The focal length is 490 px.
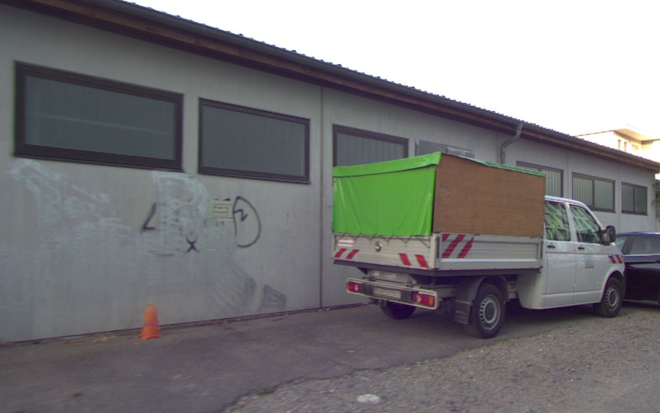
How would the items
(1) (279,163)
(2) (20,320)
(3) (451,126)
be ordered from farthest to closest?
(3) (451,126), (1) (279,163), (2) (20,320)

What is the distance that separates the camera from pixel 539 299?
6810 millimetres

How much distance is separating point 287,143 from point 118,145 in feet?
8.27

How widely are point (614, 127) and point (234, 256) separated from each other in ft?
151

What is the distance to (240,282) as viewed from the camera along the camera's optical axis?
7.20 meters

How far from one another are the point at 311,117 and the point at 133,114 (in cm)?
283

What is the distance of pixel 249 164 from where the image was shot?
24.2 ft

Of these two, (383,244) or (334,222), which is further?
(334,222)

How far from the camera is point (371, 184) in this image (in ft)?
21.0

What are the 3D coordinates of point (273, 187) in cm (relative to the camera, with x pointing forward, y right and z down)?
(765, -86, -28)

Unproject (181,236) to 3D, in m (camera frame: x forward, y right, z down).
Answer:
(6.70, -2.00, 0.40)

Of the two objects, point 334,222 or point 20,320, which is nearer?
point 20,320

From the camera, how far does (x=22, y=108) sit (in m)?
5.68

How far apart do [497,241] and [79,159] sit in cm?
515

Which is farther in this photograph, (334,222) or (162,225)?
(334,222)

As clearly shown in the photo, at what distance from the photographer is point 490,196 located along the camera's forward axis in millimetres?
5976

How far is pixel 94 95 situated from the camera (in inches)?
243

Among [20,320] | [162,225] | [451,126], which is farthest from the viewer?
[451,126]

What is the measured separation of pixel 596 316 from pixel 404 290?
4034 mm

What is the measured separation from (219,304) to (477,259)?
363cm

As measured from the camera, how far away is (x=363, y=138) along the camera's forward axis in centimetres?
890

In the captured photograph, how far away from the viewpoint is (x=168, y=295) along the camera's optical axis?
6.56 meters

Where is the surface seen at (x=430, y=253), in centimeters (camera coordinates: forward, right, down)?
(550, 114, 51)
